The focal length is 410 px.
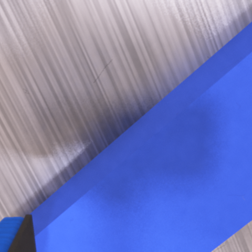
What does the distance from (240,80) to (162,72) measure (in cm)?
3.9

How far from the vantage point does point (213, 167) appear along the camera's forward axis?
133mm

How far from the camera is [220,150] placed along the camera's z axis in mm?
132

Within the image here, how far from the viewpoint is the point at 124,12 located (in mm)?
152

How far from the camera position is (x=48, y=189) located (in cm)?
17.1

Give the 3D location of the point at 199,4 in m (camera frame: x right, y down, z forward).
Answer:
(0.027, -0.044, 0.151)

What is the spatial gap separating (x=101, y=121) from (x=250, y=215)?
66mm

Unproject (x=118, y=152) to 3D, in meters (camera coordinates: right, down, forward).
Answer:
(-0.003, 0.009, 0.146)

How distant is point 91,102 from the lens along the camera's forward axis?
0.161 metres

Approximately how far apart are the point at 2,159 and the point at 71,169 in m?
0.027

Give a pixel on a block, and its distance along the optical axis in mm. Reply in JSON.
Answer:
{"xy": [213, 147], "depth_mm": 132}

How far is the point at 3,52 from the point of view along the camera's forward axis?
0.512 feet

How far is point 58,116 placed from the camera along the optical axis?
16.3 centimetres

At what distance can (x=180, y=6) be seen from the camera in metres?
0.151

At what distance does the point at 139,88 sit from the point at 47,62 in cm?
3.6
